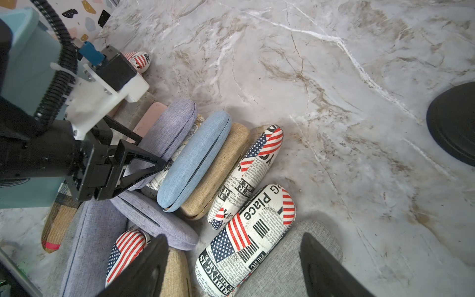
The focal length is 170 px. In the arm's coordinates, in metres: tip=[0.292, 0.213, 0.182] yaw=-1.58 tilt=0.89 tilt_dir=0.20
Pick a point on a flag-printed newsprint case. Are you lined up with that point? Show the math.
Flag-printed newsprint case: pixel (244, 244)
Going straight down, the gripper lands at: (259, 231)
Error right in the picture ~ -0.021 m
Error up in the picture ~ -0.014 m
Picture right, in the arm's axes = (cos(yaw), sin(yaw)) = (cos(-1.58), sin(-1.58)) = (-0.009, -1.000)
Picture up, in the arm's axes = (-sin(yaw), cos(yaw)) = (1.000, -0.009)
Move = error right * picture right + error up * picture up = -0.021 * (-0.009, -1.000) + (-0.014) * (1.000, -0.009) = (-0.014, 0.021) m
Target = tip + move = (0.292, 0.213) + (-0.014, 0.021) = (0.278, 0.234) m
Length of the move = sqrt((-0.014)**2 + 0.021**2) = 0.025 m
Lined up (within 0.02 m)? 0.025 >= 0.02, so no
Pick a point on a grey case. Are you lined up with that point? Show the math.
Grey case: pixel (282, 257)
Going straight down, the gripper lands at: (259, 231)
Error right in the picture ~ 0.025 m
Error up in the picture ~ -0.025 m
Picture right, in the arm's axes = (cos(yaw), sin(yaw)) = (cos(-1.58), sin(-1.58)) = (-0.009, -1.000)
Picture up, in the arm's axes = (-sin(yaw), cos(yaw)) = (1.000, -0.009)
Move = error right * picture right + error up * picture up = 0.025 * (-0.009, -1.000) + (-0.025) * (1.000, -0.009) = (-0.025, -0.025) m
Target = tip + move = (0.292, 0.213) + (-0.025, -0.025) = (0.267, 0.188) m
Length of the move = sqrt((-0.025)**2 + (-0.025)**2) = 0.035 m
Lined up (within 0.02 m)? 0.035 >= 0.02, so no
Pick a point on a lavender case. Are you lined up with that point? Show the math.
Lavender case: pixel (174, 120)
Going straight down, the gripper lands at: (259, 231)
Error right in the picture ~ -0.110 m
Error up in the picture ~ 0.136 m
Picture right, in the arm's axes = (cos(yaw), sin(yaw)) = (cos(-1.58), sin(-1.58)) = (-0.009, -1.000)
Picture up, in the arm's axes = (-sin(yaw), cos(yaw)) = (1.000, -0.009)
Move = error right * picture right + error up * picture up = -0.110 * (-0.009, -1.000) + 0.136 * (1.000, -0.009) = (0.137, 0.109) m
Target = tip + move = (0.292, 0.213) + (0.137, 0.109) = (0.429, 0.322) m
Length of the move = sqrt(0.137**2 + 0.109**2) = 0.175 m
Lined up (within 0.02 m)? 0.175 >= 0.02, so no
